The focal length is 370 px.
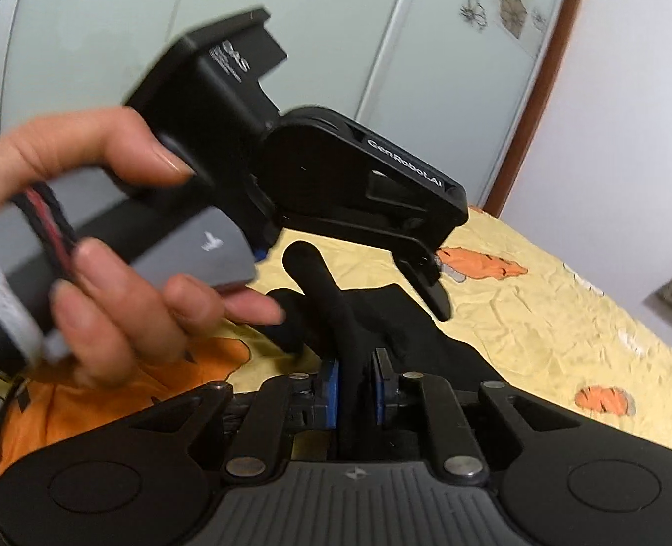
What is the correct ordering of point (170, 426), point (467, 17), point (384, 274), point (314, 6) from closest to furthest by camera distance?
1. point (170, 426)
2. point (384, 274)
3. point (314, 6)
4. point (467, 17)

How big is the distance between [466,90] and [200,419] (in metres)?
1.219

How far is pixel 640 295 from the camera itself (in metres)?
1.012

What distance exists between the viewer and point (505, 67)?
1072mm

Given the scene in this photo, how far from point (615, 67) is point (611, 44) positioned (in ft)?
0.356

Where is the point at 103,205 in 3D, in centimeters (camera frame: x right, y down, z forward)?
(-8.2, -2.3, 11.1)

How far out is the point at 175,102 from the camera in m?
0.129

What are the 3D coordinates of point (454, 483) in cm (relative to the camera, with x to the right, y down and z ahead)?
(1.9, 3.5, 5.2)

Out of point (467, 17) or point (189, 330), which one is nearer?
point (189, 330)

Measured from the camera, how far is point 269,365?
0.219m

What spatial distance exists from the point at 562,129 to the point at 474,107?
1.487 ft

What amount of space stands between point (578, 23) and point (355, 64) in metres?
1.148

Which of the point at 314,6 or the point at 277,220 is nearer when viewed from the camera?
the point at 277,220

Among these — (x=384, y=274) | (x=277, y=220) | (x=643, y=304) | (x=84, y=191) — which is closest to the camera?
(x=84, y=191)

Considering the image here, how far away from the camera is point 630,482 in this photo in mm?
41

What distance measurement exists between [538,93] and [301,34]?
3.569 feet

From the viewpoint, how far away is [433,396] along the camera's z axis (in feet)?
0.275

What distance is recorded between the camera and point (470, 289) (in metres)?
0.405

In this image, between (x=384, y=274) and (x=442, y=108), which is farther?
(x=442, y=108)

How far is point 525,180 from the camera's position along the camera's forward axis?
1366mm

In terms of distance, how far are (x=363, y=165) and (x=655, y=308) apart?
1400 millimetres

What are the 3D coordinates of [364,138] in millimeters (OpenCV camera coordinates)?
(11, -54, 143)

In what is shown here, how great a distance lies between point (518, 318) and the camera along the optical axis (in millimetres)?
381
